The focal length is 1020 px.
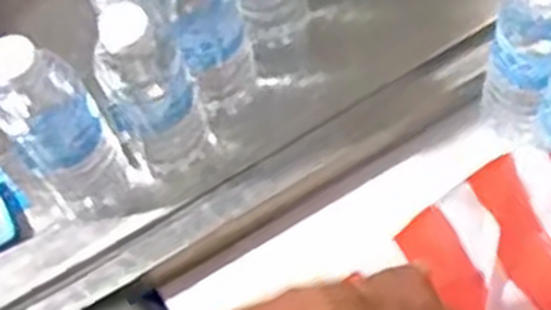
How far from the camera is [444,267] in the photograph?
56.8 centimetres

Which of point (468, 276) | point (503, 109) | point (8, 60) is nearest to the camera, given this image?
point (468, 276)

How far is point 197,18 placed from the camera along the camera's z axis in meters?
0.703

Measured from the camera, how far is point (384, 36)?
888 millimetres

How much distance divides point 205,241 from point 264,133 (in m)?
0.101

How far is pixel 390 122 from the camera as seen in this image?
2.657 feet

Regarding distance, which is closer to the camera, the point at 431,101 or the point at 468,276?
the point at 468,276

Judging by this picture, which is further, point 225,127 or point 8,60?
point 225,127

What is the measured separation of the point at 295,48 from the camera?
86.2 centimetres

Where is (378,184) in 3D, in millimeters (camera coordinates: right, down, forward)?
(84, 24, 833)

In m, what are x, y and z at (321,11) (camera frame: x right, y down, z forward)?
(0.039, -0.121, 0.856)

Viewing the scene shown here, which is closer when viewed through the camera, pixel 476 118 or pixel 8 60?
pixel 8 60

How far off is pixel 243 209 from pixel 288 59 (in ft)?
0.460

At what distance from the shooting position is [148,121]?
70.3 cm

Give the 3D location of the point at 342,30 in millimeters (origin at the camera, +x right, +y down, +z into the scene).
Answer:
(57, -106, 870)

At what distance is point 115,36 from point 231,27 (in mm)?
110

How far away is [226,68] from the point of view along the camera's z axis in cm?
74.8

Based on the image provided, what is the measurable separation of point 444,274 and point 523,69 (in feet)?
0.720

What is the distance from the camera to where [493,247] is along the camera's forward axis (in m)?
0.564

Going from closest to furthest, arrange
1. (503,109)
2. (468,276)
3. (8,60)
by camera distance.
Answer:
(468,276) → (8,60) → (503,109)

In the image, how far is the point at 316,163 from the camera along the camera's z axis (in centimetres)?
80.5

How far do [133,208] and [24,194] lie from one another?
84mm

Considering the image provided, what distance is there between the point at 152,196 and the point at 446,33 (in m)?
0.282
